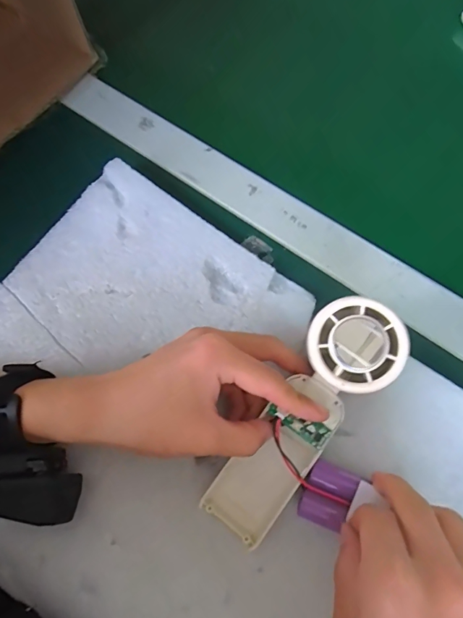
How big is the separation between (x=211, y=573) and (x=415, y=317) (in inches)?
8.82

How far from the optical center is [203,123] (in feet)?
2.363

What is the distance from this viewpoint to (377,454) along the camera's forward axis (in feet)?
0.869

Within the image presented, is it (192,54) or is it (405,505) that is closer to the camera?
(405,505)

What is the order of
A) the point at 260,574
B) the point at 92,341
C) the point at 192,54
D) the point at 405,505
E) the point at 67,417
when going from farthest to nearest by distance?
the point at 192,54 → the point at 92,341 → the point at 260,574 → the point at 67,417 → the point at 405,505

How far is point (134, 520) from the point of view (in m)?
0.260

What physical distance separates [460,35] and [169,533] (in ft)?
1.663

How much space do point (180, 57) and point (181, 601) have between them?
65.6cm

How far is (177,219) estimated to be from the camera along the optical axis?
329 millimetres

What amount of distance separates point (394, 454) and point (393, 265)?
140 millimetres

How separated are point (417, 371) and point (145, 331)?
19.4 centimetres

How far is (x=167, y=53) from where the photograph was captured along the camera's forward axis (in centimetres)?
58.0

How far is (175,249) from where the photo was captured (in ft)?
1.056

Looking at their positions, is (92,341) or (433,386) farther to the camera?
(92,341)

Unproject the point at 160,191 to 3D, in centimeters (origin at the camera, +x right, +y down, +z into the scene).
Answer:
(-5.9, -9.7, 33.7)

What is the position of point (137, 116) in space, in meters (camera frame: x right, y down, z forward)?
(-0.087, -0.179, 0.379)

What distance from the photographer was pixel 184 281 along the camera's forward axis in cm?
31.4

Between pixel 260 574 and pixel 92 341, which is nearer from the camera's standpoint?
pixel 260 574

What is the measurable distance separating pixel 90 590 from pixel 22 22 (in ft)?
1.640

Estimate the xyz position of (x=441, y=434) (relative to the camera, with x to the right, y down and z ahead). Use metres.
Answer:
(0.136, 0.081, 0.264)

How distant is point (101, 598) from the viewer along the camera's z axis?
0.245 m

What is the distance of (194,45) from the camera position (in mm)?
590

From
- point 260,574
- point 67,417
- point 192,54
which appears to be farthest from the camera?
point 192,54
